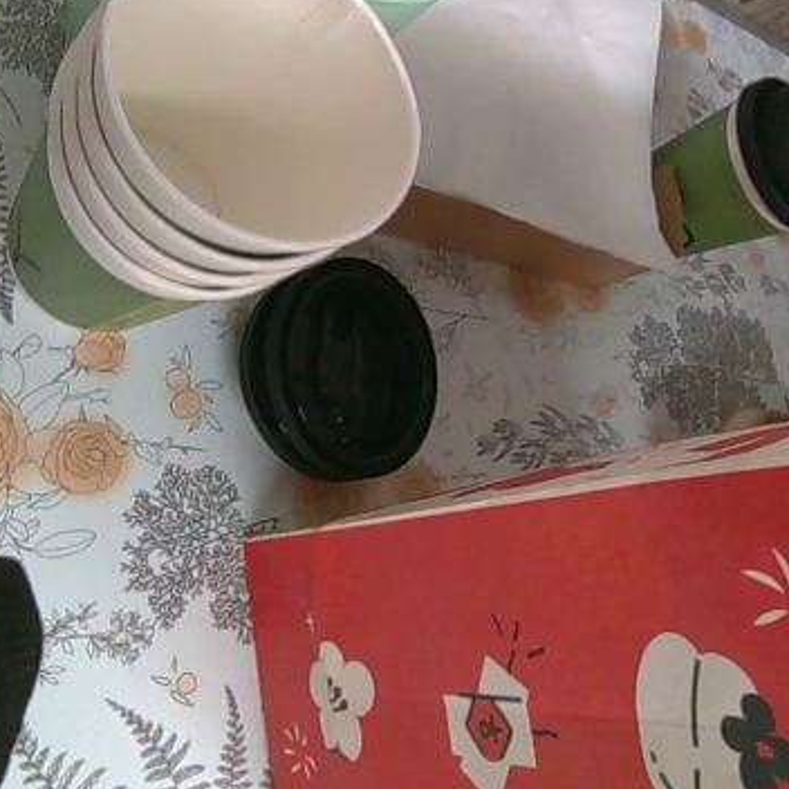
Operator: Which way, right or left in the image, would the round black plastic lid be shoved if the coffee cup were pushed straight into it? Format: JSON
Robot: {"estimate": "left"}
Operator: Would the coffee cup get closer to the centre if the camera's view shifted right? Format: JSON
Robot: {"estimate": "yes"}
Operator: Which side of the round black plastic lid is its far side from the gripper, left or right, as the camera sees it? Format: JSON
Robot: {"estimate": "left"}
